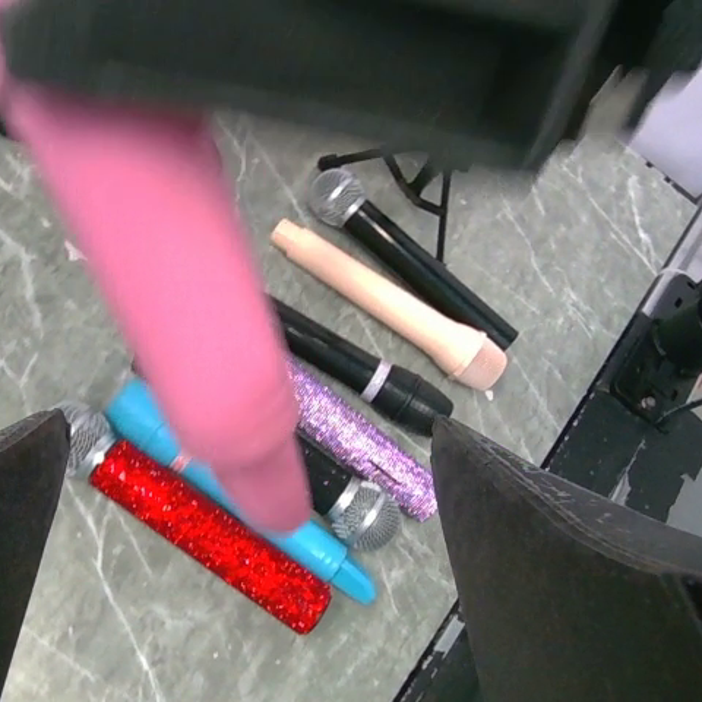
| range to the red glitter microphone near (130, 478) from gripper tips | 0.31 meters |
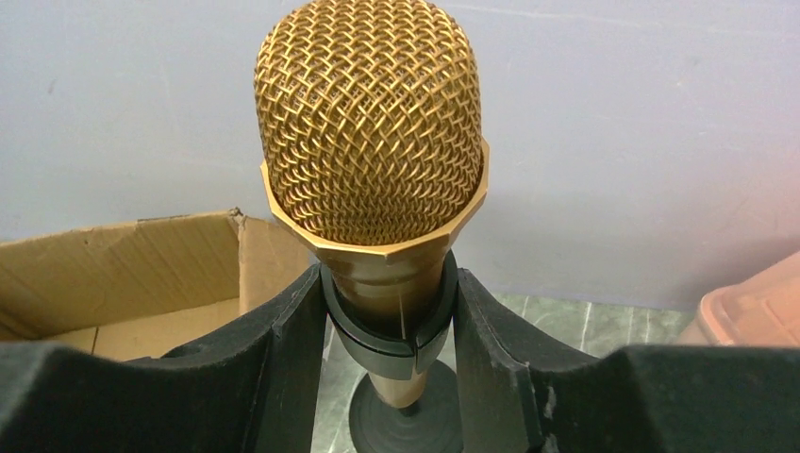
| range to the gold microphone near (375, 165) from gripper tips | 0.08 meters |
